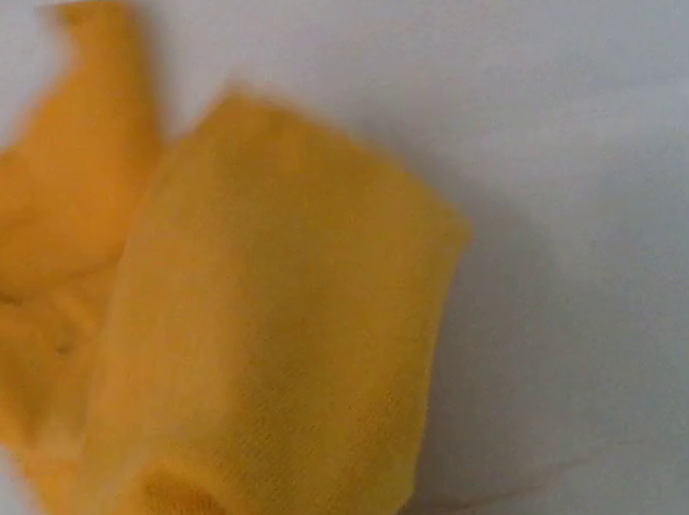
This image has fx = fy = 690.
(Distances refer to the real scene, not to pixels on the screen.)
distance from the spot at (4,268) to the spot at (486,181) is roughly 15.6 centimetres
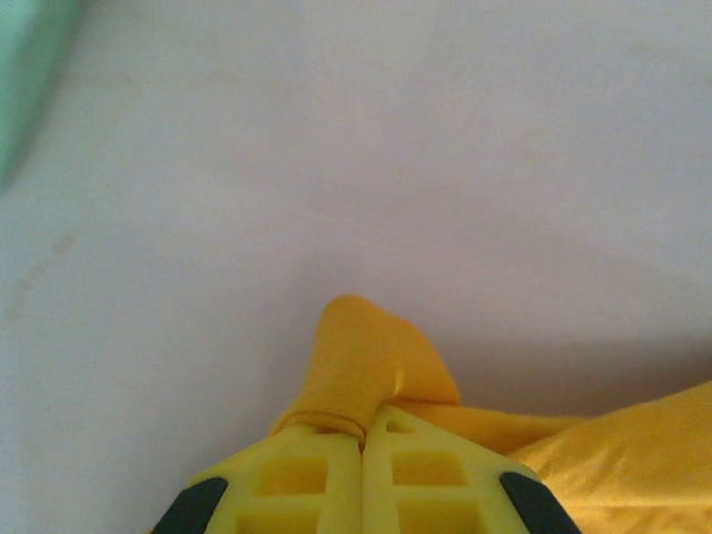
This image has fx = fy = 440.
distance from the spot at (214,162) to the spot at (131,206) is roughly 3.9 centimetres
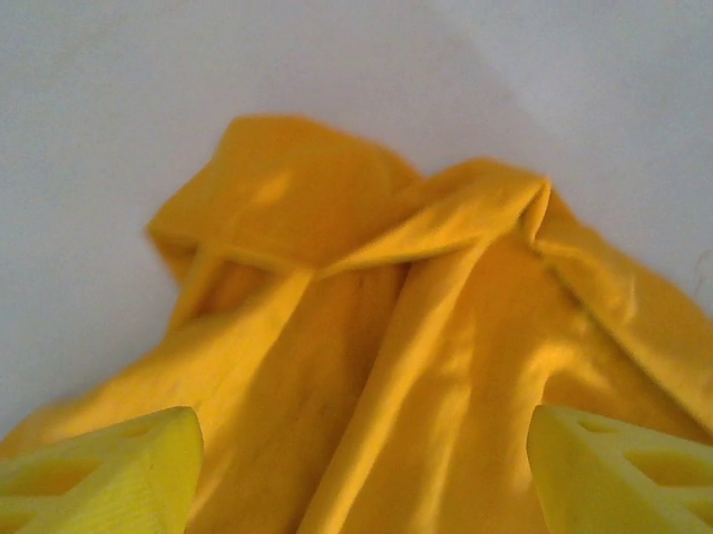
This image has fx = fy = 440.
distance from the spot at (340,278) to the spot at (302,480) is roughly 8.4 centimetres
